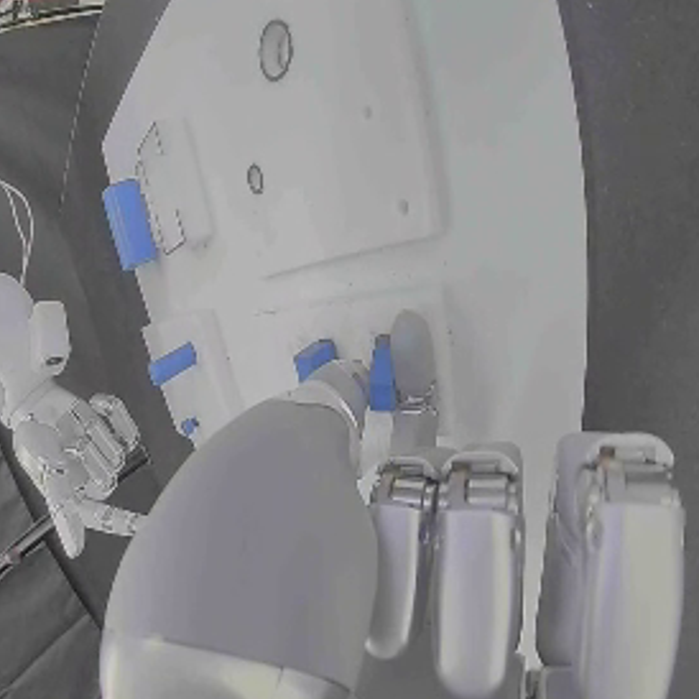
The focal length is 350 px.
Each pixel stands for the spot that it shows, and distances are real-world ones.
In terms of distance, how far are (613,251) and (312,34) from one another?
126 mm

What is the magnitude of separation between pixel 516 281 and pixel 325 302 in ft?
0.285

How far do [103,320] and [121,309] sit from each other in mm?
156

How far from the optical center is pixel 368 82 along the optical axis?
11.5 centimetres

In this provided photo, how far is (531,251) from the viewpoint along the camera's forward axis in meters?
0.105

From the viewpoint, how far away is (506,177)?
103 millimetres

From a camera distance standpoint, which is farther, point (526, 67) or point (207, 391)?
point (207, 391)

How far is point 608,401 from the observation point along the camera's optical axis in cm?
10.5

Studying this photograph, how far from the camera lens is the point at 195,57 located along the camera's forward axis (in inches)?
6.86

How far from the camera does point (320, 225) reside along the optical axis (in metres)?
0.149

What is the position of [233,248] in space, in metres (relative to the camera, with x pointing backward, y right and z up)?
(-0.206, -0.071, 0.051)

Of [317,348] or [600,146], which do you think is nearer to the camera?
[600,146]

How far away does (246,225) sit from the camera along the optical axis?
0.181 m

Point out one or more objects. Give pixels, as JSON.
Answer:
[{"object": "small blue peg", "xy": [383, 373]}]

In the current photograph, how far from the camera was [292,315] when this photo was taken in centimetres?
17.9

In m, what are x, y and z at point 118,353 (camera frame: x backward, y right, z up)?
(-0.526, -0.402, 0.006)

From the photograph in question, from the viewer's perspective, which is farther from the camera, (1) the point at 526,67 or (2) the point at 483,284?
(2) the point at 483,284

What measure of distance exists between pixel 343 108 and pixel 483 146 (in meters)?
0.054
